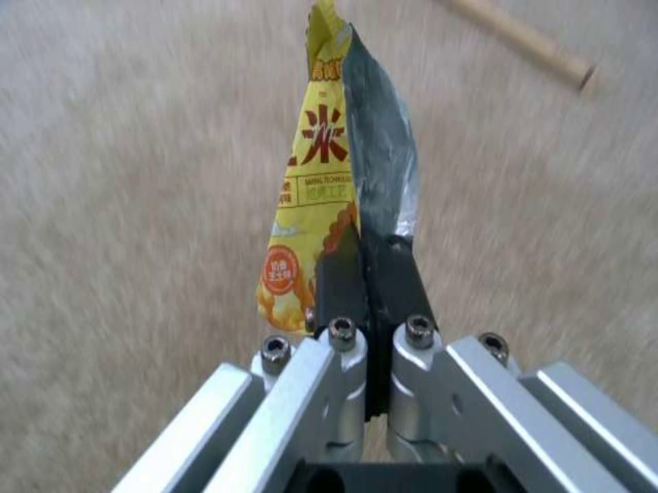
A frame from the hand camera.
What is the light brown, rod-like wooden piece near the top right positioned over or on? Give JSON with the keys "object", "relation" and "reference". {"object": "light brown wooden rod", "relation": "on or over", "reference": "beige floor"}
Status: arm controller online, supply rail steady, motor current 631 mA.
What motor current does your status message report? 631 mA
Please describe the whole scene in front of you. My metal gripper with black fingertips is pinching a yellow wrapper with red and orange printing and a silvery inside. Behind it is a beige, carpet-like floor that looks slightly blurred. Part of a light brown wooden rod shows near the top right.
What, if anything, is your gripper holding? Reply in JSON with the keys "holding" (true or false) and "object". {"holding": true, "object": "yellow snack wrapper with a silvery inside"}
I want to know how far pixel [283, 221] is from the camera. 139 millimetres
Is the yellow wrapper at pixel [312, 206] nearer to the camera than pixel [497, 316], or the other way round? the yellow wrapper at pixel [312, 206]
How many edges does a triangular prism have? Nine edges
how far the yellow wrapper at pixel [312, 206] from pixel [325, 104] 30 millimetres
